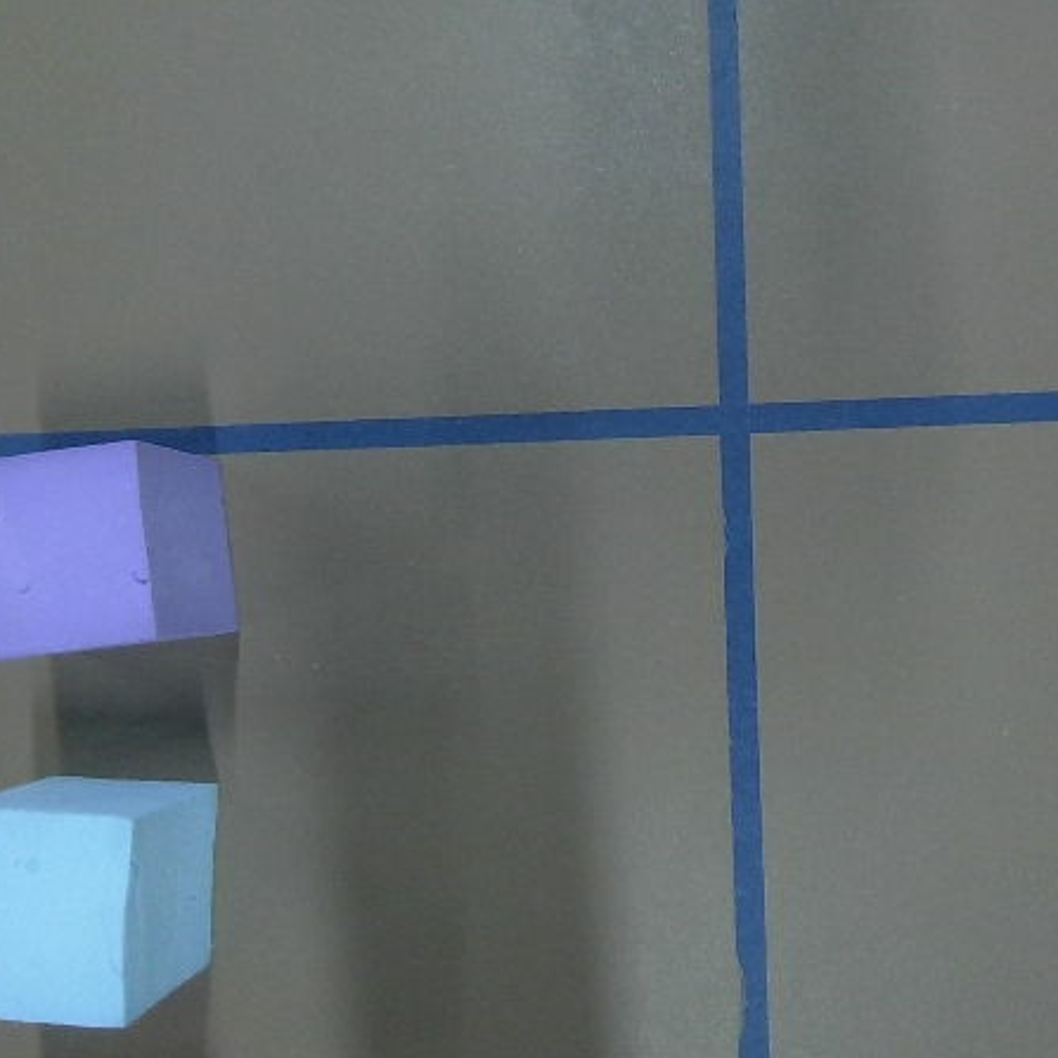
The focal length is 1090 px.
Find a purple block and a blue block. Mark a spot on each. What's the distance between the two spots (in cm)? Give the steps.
Purple block: pixel (84, 547), depth ≈ 32.4 cm
Blue block: pixel (74, 879), depth ≈ 32.0 cm
Difference in the image plane ≈ 9.7 cm
Depth difference = 32.4 - 32.0 = 0.4 cm
Total distance = √(difference in the image plane² + depth difference²) = √(9.7² + 0.4²) = 9.7 cm
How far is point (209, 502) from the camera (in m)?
0.373
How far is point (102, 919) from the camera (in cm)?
31.8
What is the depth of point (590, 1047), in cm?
37.0
